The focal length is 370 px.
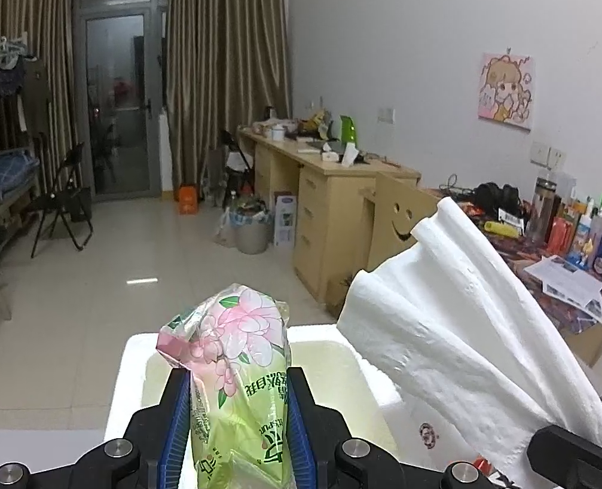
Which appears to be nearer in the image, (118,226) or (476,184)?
(476,184)

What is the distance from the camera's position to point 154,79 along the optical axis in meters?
3.15

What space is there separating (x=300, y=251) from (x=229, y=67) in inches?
84.31

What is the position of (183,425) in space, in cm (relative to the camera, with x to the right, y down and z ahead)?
(-3.2, 5.1, 9.1)

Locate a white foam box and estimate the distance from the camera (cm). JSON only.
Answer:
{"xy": [137, 387], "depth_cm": 19.7}

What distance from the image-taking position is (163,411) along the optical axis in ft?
0.28

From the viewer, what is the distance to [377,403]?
21.0 centimetres

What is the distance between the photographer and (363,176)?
1.75 m

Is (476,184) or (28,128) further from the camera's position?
(28,128)

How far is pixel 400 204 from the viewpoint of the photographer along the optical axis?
114.9 centimetres

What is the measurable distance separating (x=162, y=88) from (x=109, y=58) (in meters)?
0.64

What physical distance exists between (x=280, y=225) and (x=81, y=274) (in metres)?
1.38

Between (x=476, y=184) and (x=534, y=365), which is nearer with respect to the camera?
(x=534, y=365)

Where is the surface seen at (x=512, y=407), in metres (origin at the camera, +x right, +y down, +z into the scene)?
(0.075, 0.052, 0.102)

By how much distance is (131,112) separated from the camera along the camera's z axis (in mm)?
3201

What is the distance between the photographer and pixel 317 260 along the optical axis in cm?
194.3

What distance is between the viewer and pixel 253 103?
3444mm

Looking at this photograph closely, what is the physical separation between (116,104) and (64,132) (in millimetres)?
591
